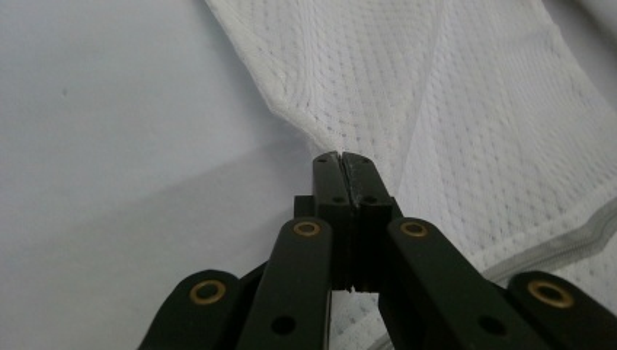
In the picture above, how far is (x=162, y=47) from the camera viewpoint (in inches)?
5.53

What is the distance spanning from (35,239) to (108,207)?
0.022 metres

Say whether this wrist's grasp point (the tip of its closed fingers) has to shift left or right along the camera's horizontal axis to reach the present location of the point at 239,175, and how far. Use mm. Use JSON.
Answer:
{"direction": "left", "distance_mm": 39}

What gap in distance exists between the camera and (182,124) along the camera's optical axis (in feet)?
0.433

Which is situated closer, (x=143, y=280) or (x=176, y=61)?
(x=143, y=280)

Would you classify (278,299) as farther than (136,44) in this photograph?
No

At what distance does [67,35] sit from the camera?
128 mm

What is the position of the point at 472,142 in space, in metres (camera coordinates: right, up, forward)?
(0.103, 0.021, 0.198)

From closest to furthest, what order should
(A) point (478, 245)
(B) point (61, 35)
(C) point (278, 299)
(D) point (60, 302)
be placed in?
(C) point (278, 299), (D) point (60, 302), (B) point (61, 35), (A) point (478, 245)

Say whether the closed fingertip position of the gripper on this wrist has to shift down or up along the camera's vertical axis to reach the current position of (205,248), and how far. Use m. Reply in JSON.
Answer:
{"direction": "down", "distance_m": 0.025}

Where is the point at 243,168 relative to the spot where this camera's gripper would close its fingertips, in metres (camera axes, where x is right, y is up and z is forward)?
(-0.038, 0.005, 0.024)

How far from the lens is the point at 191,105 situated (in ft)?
0.447

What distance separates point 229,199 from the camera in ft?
0.420

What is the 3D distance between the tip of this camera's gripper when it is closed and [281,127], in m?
0.045

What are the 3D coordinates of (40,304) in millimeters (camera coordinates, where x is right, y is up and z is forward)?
(-84, -40, 98)

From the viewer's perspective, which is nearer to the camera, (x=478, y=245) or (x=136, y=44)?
(x=136, y=44)

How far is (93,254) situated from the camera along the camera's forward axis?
107 mm

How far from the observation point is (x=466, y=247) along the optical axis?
169 millimetres

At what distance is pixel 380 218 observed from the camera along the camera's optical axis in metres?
0.085

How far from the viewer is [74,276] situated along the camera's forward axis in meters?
0.103

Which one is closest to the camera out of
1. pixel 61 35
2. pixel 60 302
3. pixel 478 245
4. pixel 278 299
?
pixel 278 299

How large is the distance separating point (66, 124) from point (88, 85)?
0.018 m

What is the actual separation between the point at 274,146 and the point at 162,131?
4.6 centimetres

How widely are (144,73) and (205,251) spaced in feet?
0.263

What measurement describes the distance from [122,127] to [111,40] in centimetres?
4.1

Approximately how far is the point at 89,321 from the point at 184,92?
0.302ft

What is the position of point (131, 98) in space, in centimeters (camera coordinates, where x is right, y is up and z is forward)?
(-7.2, 3.1, 12.9)
